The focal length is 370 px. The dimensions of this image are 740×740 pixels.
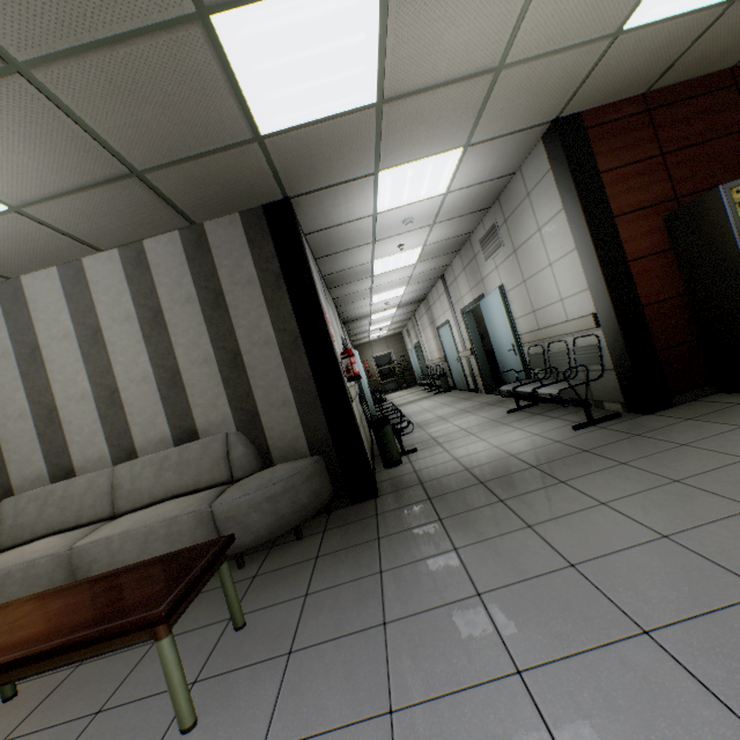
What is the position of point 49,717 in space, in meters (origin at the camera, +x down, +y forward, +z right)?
(1.81, 1.93, -1.68)

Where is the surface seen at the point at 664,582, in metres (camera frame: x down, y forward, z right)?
(0.92, 1.60, 1.27)

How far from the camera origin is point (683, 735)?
1.04 m

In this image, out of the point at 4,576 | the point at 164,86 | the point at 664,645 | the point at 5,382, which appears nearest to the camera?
the point at 664,645

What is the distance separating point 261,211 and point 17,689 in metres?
4.13

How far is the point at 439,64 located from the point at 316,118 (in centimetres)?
100

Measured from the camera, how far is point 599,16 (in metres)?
2.75

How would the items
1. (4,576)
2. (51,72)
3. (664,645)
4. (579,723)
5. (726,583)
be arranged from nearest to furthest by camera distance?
1. (579,723)
2. (664,645)
3. (726,583)
4. (51,72)
5. (4,576)

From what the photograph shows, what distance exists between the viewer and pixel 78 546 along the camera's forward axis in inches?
120

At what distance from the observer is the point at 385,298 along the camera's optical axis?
10812 millimetres

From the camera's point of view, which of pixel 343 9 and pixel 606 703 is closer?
pixel 606 703

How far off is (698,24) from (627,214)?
1.51m

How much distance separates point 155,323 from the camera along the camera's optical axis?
3.91 meters

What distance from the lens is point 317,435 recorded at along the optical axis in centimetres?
389

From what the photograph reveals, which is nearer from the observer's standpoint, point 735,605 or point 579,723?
point 579,723

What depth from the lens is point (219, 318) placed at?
391 centimetres

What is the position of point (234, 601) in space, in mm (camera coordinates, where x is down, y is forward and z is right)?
(1387, 2213, -813)

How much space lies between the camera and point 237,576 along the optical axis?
2.96 metres

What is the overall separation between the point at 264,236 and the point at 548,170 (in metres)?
3.36

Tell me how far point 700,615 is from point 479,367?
7907 mm

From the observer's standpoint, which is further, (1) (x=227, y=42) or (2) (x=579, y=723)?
(1) (x=227, y=42)

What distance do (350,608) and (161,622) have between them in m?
0.99

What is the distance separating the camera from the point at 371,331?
17.4 metres
